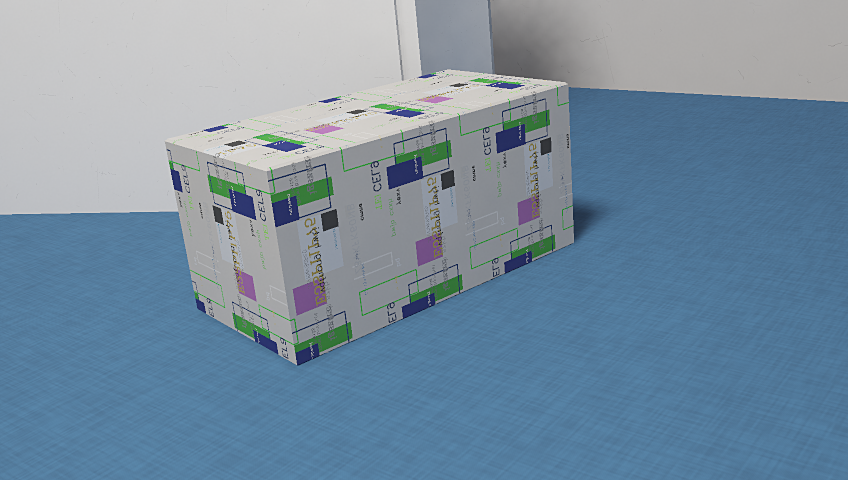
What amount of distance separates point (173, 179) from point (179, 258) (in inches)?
3.22

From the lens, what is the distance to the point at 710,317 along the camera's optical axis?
0.300 m

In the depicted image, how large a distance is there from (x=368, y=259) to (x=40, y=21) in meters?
0.244

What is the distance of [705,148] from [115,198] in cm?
30.7

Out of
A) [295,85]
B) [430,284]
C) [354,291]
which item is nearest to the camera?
[354,291]

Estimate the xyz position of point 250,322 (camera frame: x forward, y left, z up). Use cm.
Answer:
(31.1, 5.9, -2.8)

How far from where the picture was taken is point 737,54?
30.42 inches

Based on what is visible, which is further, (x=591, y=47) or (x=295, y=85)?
(x=591, y=47)

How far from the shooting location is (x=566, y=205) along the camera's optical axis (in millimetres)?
364

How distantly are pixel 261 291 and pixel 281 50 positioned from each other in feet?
0.533

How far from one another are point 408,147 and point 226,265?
0.074 meters

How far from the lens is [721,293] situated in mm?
316

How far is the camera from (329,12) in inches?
16.16

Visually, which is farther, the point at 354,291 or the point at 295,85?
the point at 295,85

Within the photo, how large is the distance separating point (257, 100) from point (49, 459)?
0.220 m

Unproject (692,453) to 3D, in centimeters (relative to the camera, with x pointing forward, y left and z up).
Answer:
(23.1, -6.7, -5.4)

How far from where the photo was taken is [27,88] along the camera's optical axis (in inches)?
18.02

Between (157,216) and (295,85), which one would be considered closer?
(295,85)

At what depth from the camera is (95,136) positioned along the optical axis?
1.507 feet

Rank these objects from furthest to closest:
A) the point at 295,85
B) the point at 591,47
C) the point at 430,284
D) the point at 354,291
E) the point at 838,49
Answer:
the point at 591,47
the point at 838,49
the point at 295,85
the point at 430,284
the point at 354,291

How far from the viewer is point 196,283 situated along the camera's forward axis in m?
0.337

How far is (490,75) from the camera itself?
37.6 cm

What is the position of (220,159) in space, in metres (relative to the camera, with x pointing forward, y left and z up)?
(0.292, 0.065, 0.026)
